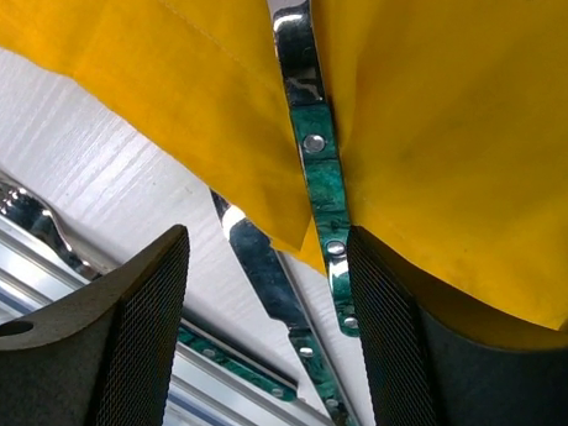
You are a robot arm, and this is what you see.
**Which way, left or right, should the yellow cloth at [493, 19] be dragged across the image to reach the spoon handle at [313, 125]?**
left

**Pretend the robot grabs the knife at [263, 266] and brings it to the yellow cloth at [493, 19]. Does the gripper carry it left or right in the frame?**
right

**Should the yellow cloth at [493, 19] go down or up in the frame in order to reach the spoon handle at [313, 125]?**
down

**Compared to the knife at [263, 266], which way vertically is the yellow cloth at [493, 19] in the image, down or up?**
up

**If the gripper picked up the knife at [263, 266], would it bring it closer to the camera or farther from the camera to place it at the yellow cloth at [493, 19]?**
closer

